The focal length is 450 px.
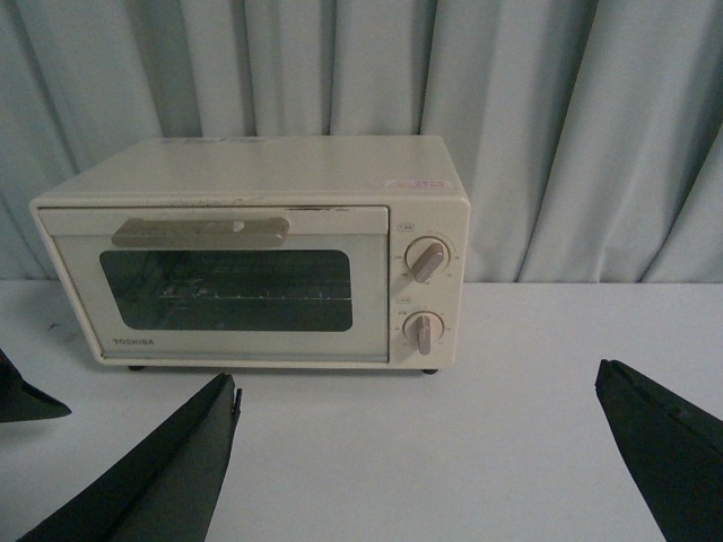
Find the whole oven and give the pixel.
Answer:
[249, 181]

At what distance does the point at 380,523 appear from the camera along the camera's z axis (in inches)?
13.56

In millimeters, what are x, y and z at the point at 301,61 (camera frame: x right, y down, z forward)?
(-66, -230, 479)

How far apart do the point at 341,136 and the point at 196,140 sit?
0.558 feet

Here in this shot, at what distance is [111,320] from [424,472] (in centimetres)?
32.4

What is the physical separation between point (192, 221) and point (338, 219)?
0.384 feet

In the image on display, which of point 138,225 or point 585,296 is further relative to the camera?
point 585,296

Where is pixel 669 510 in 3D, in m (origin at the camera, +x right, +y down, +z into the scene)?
(0.056, 0.043, 0.081)

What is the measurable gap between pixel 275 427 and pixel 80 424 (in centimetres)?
18.8

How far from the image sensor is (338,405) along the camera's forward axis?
44.6 centimetres

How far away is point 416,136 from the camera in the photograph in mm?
517

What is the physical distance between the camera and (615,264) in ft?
2.04

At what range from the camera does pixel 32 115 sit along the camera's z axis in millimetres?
520

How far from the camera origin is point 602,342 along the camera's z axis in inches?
20.79

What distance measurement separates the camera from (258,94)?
0.50 m

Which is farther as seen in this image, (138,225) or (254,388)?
(254,388)

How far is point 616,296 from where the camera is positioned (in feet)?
2.00
